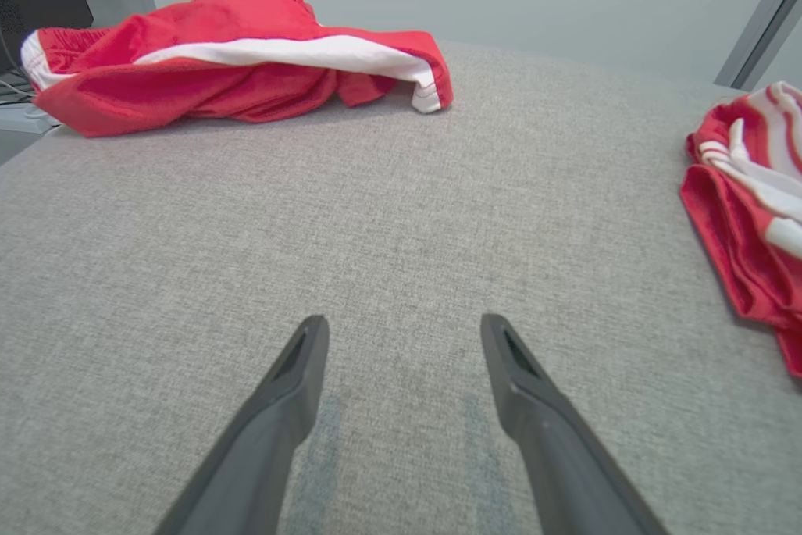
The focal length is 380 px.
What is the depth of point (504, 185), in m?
0.19
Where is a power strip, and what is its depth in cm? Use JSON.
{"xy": [24, 118], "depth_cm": 85.5}
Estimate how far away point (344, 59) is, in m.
0.20
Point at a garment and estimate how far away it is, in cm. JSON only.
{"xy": [236, 59], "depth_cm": 19.1}
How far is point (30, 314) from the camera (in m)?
0.14
